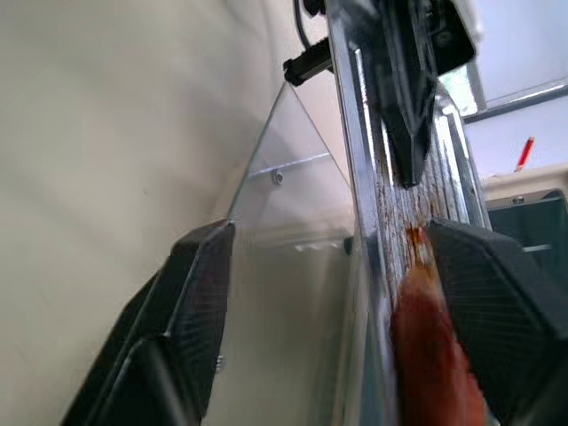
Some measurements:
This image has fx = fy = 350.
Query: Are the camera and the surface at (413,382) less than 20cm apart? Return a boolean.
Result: True
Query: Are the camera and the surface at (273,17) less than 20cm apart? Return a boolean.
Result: False
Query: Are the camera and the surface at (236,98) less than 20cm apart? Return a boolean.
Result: False
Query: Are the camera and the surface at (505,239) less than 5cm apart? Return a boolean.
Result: False
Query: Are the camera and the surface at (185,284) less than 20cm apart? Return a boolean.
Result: True
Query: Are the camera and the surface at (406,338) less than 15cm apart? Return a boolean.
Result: True
